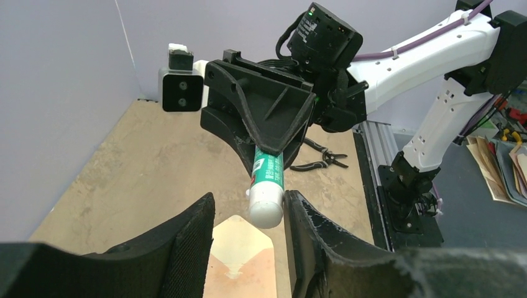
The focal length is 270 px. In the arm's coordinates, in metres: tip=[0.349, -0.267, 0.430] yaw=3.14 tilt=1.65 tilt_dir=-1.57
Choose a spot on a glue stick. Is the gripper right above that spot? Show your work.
Glue stick: pixel (267, 179)
Where the gripper would land: (253, 195)
Error right in the picture ≈ 0.007 m
Error up in the picture ≈ 0.005 m
Picture right, in the arm's axes = (cos(yaw), sin(yaw)) = (cos(3.14), sin(3.14)) = (-1.000, 0.002)
Picture up, in the arm's axes = (-sin(yaw), cos(yaw)) = (-0.002, -1.000)
Move = error right × picture right + error up × picture up = 0.007 × (-1.000, 0.002) + 0.005 × (-0.002, -1.000) = (-0.007, -0.005) m
Goal = tip + move = (0.349, -0.267) + (-0.007, -0.005) = (0.342, -0.272) m
Distance to move = √((-0.007)² + (-0.005)²) = 0.009 m
Lined up (within 0.02 m)? 0.009 < 0.02, so yes
